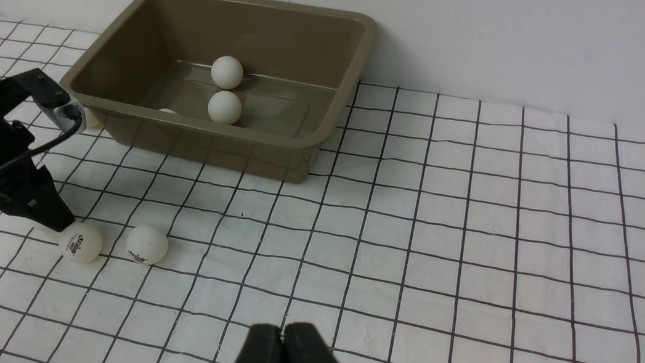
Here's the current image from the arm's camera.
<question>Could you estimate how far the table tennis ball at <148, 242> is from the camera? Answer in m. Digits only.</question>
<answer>0.531</answer>
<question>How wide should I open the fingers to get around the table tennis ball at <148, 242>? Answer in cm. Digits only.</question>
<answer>3.9</answer>
